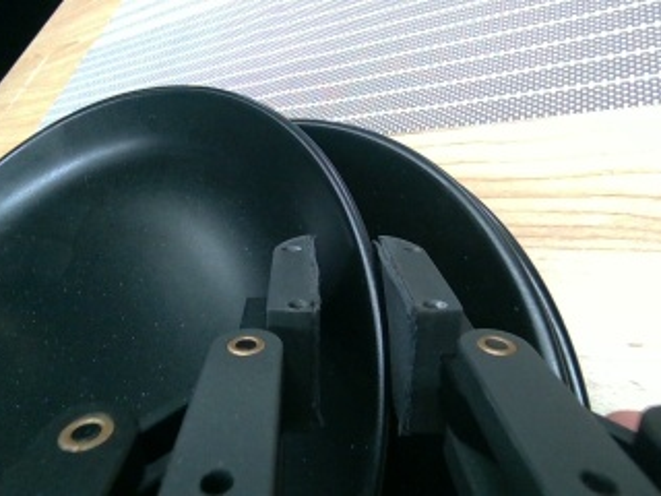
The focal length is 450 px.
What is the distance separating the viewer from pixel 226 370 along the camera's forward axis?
62mm

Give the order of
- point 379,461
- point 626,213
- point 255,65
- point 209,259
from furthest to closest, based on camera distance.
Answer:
1. point 255,65
2. point 209,259
3. point 626,213
4. point 379,461

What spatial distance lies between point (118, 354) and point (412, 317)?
0.423ft

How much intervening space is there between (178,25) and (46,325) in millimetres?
275

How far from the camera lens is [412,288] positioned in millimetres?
80

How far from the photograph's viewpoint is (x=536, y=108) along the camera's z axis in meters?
0.170

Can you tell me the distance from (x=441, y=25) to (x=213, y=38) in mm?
172

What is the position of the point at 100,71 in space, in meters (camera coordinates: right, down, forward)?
(-0.198, -0.152, 0.375)

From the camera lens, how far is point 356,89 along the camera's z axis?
0.719 ft

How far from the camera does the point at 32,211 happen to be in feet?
0.616

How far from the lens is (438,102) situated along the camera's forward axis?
0.193 metres

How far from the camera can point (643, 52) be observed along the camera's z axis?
0.536 feet

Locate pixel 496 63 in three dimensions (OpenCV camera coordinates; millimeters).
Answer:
(69, -77, 190)

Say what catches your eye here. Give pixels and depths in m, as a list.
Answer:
- grey-and-white striped placemat [449, 63]: 0.202 m
- top plate [98, 257]: 0.179 m

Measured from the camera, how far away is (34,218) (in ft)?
0.614

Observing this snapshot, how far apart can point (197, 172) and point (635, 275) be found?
14.8cm

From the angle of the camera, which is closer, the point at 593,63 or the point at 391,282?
the point at 391,282

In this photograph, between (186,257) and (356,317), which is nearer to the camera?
(356,317)
